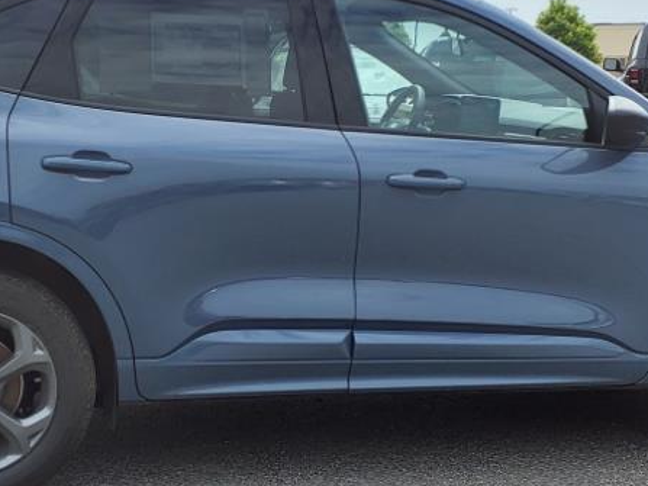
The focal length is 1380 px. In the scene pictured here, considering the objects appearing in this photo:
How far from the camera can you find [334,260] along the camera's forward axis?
4426 mm

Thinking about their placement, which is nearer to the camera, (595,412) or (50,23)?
(50,23)

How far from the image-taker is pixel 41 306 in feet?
13.7

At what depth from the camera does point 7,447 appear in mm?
4262

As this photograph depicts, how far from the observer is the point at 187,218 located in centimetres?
426

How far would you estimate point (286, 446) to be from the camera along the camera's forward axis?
509cm

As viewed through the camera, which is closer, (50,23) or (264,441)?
(50,23)

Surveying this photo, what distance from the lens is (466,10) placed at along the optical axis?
15.4 ft

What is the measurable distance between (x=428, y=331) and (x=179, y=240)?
0.89 meters

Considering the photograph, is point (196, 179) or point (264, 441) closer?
point (196, 179)

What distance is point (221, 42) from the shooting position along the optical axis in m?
4.47

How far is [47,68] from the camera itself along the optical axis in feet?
14.0

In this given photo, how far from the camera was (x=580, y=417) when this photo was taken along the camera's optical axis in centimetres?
561

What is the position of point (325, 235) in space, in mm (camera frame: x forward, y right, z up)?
(4396, 4, 23)

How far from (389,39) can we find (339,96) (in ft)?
0.92

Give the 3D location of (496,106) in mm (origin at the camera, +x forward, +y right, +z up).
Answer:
(4665, 576, 456)

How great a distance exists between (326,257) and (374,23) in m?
0.81

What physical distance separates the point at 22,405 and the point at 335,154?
1.26 meters

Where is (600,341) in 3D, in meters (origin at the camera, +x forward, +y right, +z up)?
(4.73, 0.94, -0.34)

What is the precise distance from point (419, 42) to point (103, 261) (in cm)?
129

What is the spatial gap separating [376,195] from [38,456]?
1.34m
